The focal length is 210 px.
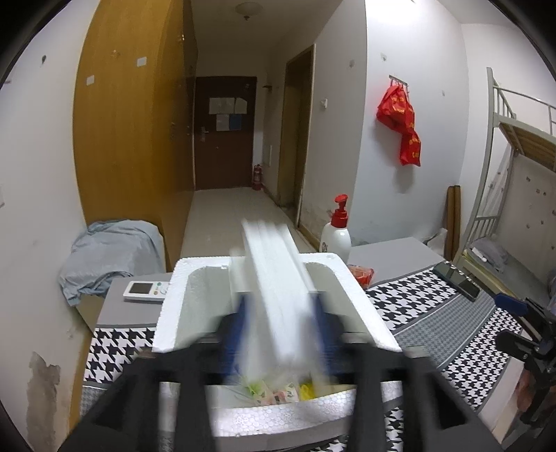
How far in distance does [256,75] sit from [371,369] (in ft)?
13.215

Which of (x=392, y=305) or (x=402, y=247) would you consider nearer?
(x=392, y=305)

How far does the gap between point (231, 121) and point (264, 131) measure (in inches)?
23.64

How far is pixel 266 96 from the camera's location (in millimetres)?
2985

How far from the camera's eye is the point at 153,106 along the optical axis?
87.0 centimetres

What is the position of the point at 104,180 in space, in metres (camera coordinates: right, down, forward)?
(-1.064, -0.373, 0.938)

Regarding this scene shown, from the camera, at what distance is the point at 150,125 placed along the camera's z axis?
2.953ft

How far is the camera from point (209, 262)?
0.699 feet

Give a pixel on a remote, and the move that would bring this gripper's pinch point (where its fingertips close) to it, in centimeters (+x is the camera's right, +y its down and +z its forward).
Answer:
[144,290], offset (-26.6, 6.0, 22.4)

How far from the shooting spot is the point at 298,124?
243.7 centimetres

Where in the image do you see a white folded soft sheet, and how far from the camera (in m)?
(274,272), 0.128 m

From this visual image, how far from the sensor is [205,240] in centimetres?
207.8

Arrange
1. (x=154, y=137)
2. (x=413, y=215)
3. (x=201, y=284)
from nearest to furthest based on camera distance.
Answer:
(x=201, y=284)
(x=154, y=137)
(x=413, y=215)

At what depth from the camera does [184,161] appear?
7.515 feet

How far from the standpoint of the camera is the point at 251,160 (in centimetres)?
361.7

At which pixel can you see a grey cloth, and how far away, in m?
(108, 250), 0.862 m

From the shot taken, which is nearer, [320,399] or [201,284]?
[320,399]

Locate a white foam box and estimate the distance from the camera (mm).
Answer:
(173, 305), 155 mm

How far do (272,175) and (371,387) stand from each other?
3.232 meters

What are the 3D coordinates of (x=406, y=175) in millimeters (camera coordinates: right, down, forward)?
(1024, -538, 1455)

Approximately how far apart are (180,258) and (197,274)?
1.760 m
